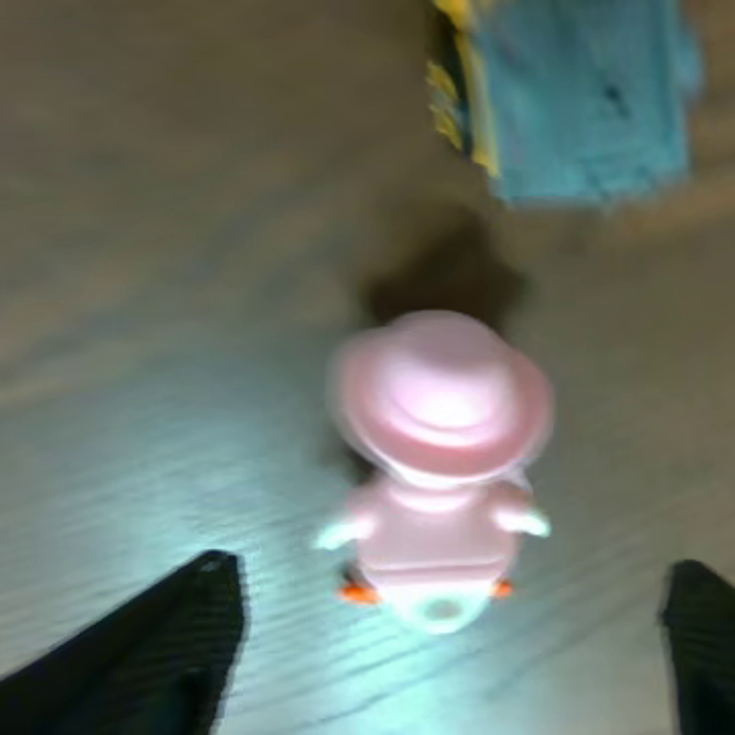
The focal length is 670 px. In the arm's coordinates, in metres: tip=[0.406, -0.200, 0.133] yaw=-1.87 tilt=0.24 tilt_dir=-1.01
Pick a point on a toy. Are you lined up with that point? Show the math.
Toy: at (444, 405)
Spot straight below the gripper: (395, 405)
Error right in the image ≈ 0.014 m
Error up in the image ≈ 0.000 m
Image right, in the arm's axes = (cos(yaw), sin(yaw)) = (cos(-1.87), sin(-1.87)) = (-0.295, -0.956)
Image up, in the arm's axes = (-sin(yaw), cos(yaw)) = (0.956, -0.295)
Move = error right × image right + error up × image up = 0.014 × (-0.295, -0.956) + 0.000 × (0.956, -0.295) = (-0.004, -0.013) m
Goal = tip + move = (0.406, -0.200) + (-0.004, -0.013) = (0.402, -0.213) m
Length of the move = √((-0.004)² + (-0.013)²) = 0.014 m
Lined up (within 0.02 m)? 0.014 < 0.02, so yes
